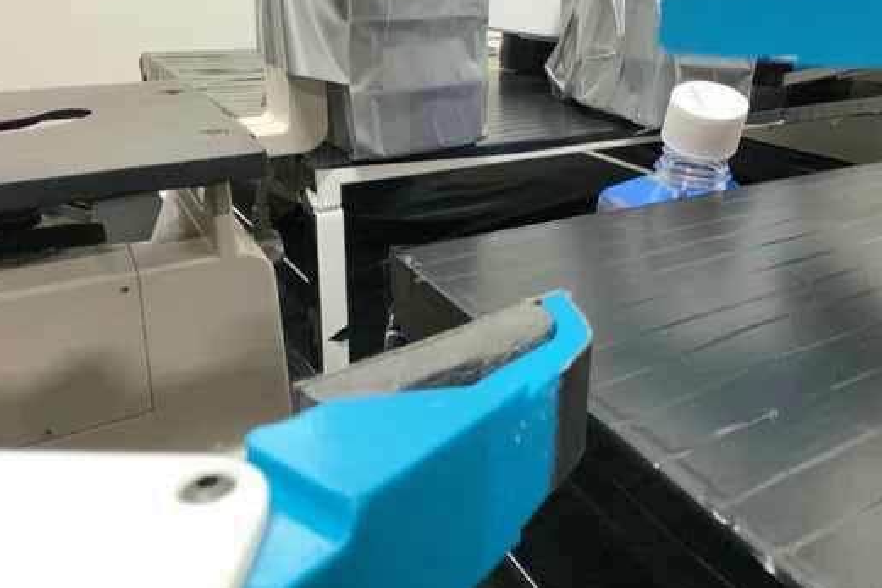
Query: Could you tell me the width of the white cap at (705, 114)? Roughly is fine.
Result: 4 cm
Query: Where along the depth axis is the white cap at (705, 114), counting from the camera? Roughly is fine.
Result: 36 cm
